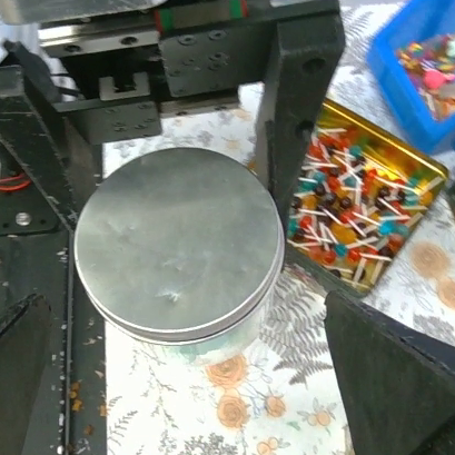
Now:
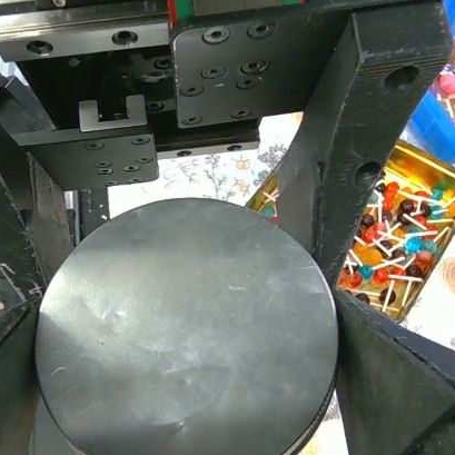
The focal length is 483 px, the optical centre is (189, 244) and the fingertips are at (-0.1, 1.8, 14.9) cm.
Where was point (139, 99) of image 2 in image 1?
[143, 75]
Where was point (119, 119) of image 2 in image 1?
[129, 90]
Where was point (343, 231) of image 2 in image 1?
[290, 171]
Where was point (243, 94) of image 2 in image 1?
[214, 73]
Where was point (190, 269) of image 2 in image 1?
[179, 197]
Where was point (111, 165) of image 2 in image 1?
[125, 124]
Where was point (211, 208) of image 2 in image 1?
[194, 154]
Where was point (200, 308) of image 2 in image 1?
[187, 222]
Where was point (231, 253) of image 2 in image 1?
[208, 184]
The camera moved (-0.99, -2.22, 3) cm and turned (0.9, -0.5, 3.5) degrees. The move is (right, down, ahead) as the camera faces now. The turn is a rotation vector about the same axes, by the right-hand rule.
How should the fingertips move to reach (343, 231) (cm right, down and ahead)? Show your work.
In image 1: (290, 171)
Lens distortion: small
Corrected for the turn = (290, 171) rotated by (-0.9, 0.5, -3.5) degrees = (290, 172)
Parallax in y = 172 - 231 = -59 px
Pixels from centre = 172 - 244 = -72 px
Depth = (focal length · move down - pixels from centre · move ahead) / parallax = (483 · (-2.22) - (-72) · 3) / (-59) = (-1072.26 - (-216)) / (-59) = -856.26 / (-59) = 14.5 cm
Right of the camera = (x - centre x) · depth / focal length = (343 - 189) · 14.5 / 483 = 4.6 cm
Down from the camera = (y - centre y) · depth / focal length = (231 - 244) · 14.5 / 483 = -0.4 cm
From the fingertips = (right, down, depth) - fingertips = (4.6, -0.4, 14.5) - (-0.1, 1.8, 14.9) = (4.7, -2.2, -0.4) cm
If I closed now, would that point be between the fingertips? maybe
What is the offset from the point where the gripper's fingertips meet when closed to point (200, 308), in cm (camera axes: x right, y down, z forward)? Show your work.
In image 1: (187, 222)
Lens distortion: small
Corrected for the turn = (187, 222) rotated by (-0.9, 0.5, -3.5) degrees = (190, 230)
Parallax in y = 230 - 308 = -78 px
Pixels from centre = 230 - 244 = -14 px
Depth = (focal length · move down - pixels from centre · move ahead) / parallax = (483 · (-2.22) - (-14) · 3) / (-78) = (-1072.26 - (-42)) / (-78) = -1030.26 / (-78) = 13.2 cm
Right of the camera = (x - centre x) · depth / focal length = (200 - 189) · 13.2 / 483 = 0.3 cm
Down from the camera = (y - centre y) · depth / focal length = (308 - 244) · 13.2 / 483 = 1.7 cm
From the fingertips = (right, down, depth) - fingertips = (0.3, 1.7, 13.2) - (-0.1, 1.8, 14.9) = (0.4, -0.1, -1.7) cm
If I closed now, would that point be between the fingertips? maybe
